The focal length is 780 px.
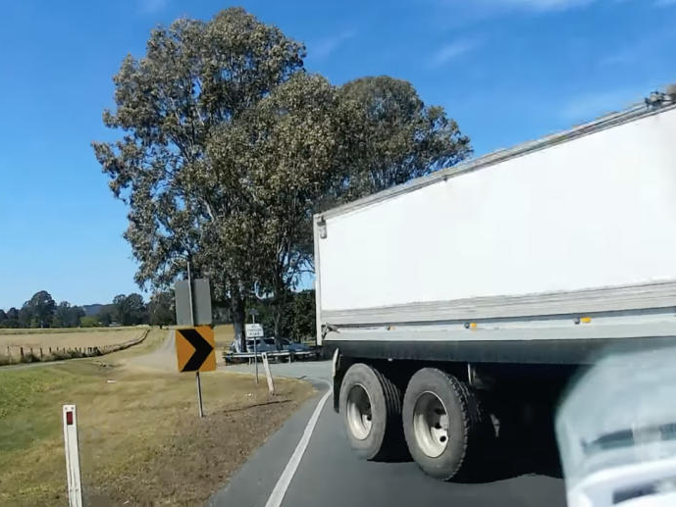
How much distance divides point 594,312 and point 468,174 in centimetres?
222

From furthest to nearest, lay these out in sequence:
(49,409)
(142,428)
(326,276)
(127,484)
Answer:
(49,409) > (142,428) > (326,276) > (127,484)

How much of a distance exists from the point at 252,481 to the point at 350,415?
2.08 meters

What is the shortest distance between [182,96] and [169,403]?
875 inches

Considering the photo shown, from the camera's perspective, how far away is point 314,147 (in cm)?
3327

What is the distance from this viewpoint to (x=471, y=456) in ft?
26.6

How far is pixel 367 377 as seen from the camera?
10261 mm

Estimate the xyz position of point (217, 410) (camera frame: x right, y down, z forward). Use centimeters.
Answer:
(-294, 382, 1884)

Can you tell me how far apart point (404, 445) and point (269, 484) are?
2.04 metres

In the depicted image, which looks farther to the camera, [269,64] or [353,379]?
[269,64]

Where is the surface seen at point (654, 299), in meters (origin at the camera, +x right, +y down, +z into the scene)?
(2.31, 0.34, 5.79)

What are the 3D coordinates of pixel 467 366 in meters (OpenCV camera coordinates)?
(1.35, 1.18, 8.19)

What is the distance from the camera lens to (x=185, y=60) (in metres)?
40.7

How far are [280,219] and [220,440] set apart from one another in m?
22.4

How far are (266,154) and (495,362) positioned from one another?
28.2 meters

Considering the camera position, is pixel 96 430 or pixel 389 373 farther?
pixel 96 430

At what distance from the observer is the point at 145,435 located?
50.6ft

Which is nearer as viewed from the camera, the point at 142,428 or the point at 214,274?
the point at 142,428

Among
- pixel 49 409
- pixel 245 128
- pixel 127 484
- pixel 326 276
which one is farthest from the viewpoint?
pixel 245 128

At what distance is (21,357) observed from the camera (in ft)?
183

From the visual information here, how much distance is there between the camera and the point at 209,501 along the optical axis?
27.3ft

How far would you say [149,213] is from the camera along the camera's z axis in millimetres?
39987

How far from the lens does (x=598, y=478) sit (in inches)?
108
